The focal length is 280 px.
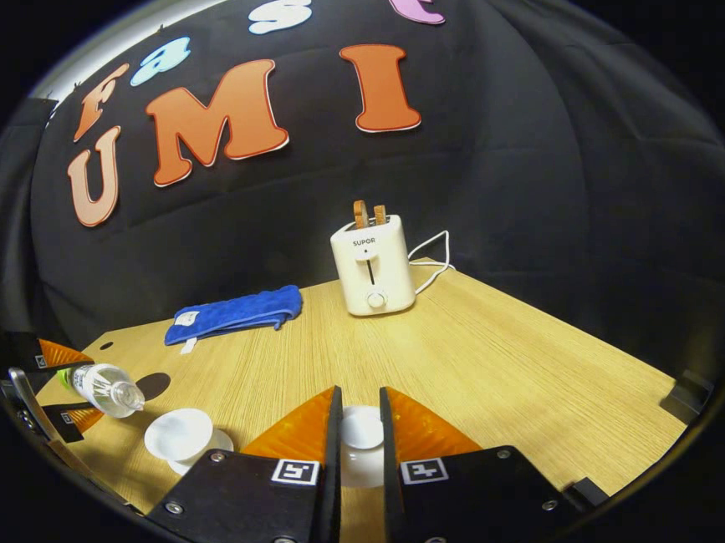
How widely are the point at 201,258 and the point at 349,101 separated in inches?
23.17

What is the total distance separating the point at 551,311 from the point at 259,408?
692 millimetres

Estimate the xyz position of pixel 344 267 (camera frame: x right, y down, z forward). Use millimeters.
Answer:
(-29, -7, 451)

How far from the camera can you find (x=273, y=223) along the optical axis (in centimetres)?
62.6

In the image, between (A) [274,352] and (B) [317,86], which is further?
(B) [317,86]

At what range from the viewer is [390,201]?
0.65 m

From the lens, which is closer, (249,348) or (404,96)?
(249,348)

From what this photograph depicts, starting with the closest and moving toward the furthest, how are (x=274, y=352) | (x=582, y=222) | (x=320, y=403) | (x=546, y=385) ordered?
1. (x=320, y=403)
2. (x=546, y=385)
3. (x=274, y=352)
4. (x=582, y=222)

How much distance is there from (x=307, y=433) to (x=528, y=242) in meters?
0.67

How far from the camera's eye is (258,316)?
529 millimetres

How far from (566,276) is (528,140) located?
384 mm

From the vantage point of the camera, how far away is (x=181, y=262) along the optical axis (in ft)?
2.00

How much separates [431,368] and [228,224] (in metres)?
0.58

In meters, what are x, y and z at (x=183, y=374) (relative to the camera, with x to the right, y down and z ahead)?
(-0.312, 0.206, 0.361)

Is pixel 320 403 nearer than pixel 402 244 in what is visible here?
Yes

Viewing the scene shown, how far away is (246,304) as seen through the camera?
590 mm

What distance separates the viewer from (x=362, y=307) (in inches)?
18.18

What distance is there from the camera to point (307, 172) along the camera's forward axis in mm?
589

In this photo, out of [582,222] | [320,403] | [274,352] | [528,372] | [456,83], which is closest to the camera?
[320,403]

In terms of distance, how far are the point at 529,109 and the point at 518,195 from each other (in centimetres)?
26.3

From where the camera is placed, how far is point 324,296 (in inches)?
24.63

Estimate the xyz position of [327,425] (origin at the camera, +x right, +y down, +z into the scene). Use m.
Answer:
(-0.015, 0.077, 0.100)

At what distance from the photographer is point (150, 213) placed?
0.53m
